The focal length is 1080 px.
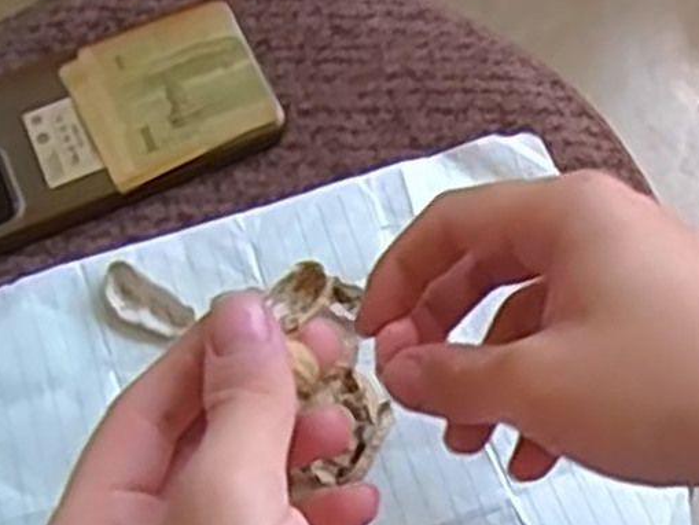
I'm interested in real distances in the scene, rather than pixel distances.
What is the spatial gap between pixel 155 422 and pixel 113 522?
0.097 feet

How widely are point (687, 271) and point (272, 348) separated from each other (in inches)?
4.05

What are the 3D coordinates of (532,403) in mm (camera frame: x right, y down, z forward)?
(45, 34, 265)

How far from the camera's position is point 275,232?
0.42 m

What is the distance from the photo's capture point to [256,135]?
1.436 feet

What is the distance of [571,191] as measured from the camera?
284mm

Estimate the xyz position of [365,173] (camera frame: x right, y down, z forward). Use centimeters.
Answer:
(0.7, -3.5, 43.2)

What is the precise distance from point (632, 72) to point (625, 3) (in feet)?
0.22

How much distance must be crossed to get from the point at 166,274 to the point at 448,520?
14.0 centimetres

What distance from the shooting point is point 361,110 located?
0.45 m

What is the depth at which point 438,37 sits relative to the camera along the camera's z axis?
1.519 ft

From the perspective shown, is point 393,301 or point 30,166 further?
point 30,166

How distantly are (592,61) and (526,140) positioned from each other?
1.627 ft

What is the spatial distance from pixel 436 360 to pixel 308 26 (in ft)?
0.69

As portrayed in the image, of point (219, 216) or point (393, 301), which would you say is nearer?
point (393, 301)

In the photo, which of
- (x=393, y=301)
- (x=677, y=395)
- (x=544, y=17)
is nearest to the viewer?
(x=677, y=395)

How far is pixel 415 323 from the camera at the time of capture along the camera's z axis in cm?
33.0

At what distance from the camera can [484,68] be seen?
45.7cm

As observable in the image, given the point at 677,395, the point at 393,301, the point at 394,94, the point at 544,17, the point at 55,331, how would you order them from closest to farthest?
the point at 677,395, the point at 393,301, the point at 55,331, the point at 394,94, the point at 544,17

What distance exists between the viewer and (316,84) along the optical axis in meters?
0.45

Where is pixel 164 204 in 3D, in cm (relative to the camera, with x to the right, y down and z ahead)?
(-7.4, -2.3, 43.2)

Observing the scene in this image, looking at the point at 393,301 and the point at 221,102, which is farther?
the point at 221,102

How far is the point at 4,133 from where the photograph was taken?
0.43 meters
